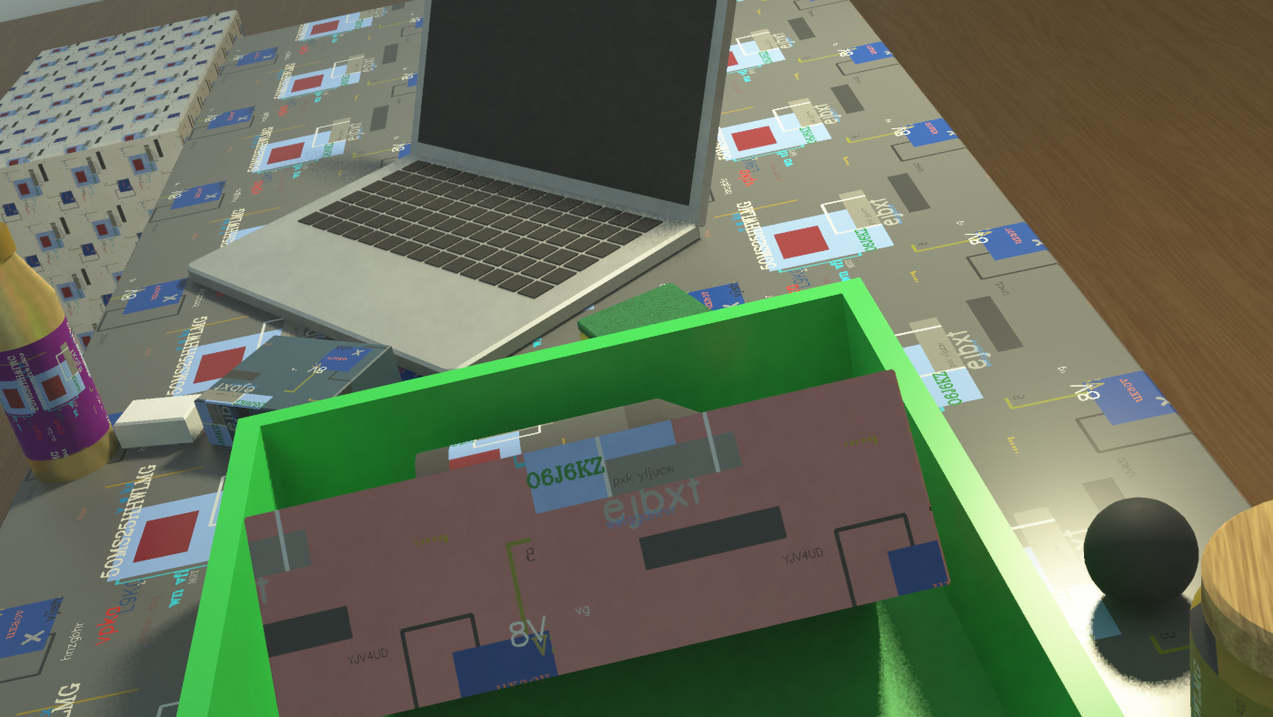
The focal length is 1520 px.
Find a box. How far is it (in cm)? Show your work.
Location: (595, 551)
Endpoints: (264, 628), (922, 477)
Size in the image = sqrt((922 - 264)**2 + (628 - 477)**2) = 675 px
Physical size ~ 20.5 cm
Distance from the camera = focal length * physical size / size in the image = 1520 * 20.5 / 675 = 46.2 cm
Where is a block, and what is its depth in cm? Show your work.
Location: (159, 422)
Endpoints: (113, 426), (199, 418)
Size in the image = sqrt((199 - 113)**2 + (426 - 418)**2) = 86 px
Physical size ~ 4.9 cm
Distance from the camera = focal length * physical size / size in the image = 1520 * 4.9 / 86 = 86.6 cm
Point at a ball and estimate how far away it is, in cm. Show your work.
Location: (1140, 552)
Endpoints: (1140, 498), (1140, 607)
Size in the image = 607 - 498 = 109 px
Physical size ~ 4.1 cm
Distance from the camera = focal length * physical size / size in the image = 1520 * 4.1 / 109 = 57.2 cm
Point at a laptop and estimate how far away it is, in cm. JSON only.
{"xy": [507, 182], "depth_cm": 107.6}
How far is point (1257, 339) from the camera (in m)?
1.904
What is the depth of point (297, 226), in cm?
107.9
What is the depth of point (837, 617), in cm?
62.1
